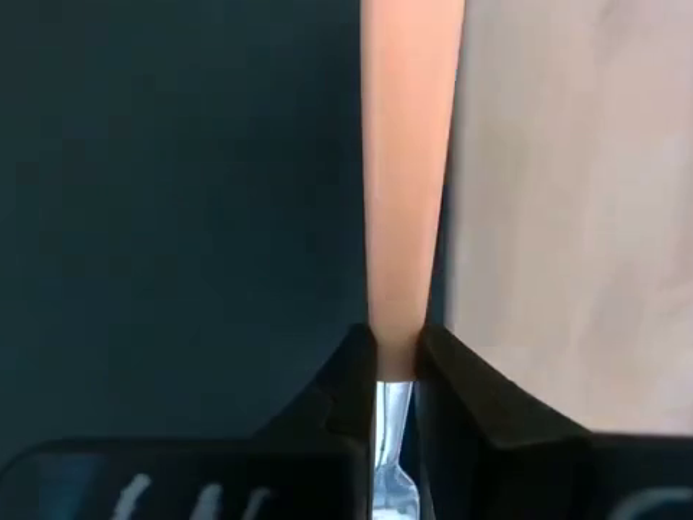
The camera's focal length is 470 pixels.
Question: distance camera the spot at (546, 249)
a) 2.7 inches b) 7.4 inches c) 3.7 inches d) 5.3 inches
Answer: b

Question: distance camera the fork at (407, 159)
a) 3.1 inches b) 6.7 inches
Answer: a

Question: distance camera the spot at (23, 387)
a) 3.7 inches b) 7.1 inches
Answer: b

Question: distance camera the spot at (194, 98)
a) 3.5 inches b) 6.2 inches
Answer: b

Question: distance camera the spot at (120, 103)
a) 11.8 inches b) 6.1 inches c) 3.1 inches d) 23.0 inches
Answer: b

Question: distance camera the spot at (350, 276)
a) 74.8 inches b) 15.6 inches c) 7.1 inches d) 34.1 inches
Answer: c

